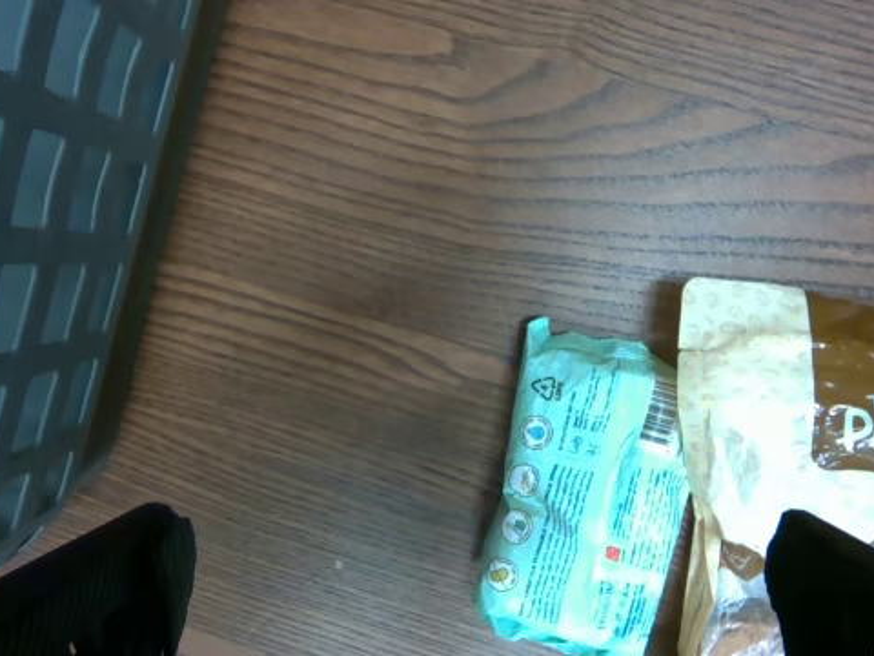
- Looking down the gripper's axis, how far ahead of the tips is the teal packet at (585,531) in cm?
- 9.9 centimeters
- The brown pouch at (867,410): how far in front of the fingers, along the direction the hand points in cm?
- 9.5 centimeters
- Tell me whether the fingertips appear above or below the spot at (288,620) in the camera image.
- Above
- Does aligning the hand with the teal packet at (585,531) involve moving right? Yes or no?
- Yes
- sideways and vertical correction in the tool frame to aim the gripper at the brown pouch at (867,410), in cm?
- 13.4 centimeters right, 3.9 centimeters down
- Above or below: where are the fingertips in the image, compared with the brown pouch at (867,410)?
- Below
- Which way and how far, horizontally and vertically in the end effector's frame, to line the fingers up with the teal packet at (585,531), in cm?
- 4.4 centimeters right, 9.7 centimeters down
